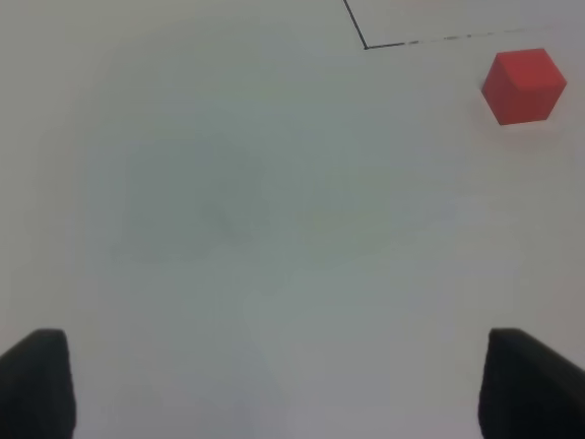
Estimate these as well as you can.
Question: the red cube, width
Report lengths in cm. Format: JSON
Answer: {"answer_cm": 6.4}

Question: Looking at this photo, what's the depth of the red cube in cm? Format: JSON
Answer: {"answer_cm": 46.2}

